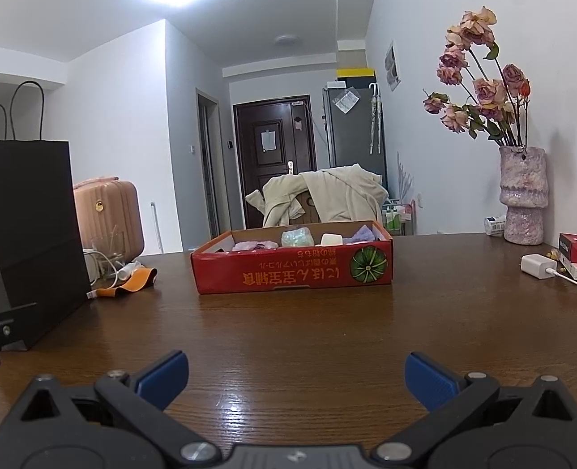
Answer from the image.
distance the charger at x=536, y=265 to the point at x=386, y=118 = 2.71 m
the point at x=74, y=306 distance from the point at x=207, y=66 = 4.15 m
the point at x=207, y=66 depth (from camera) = 3.89 m
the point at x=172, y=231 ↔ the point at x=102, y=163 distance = 1.08 m
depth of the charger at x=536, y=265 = 0.44 m
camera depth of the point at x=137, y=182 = 2.98 m
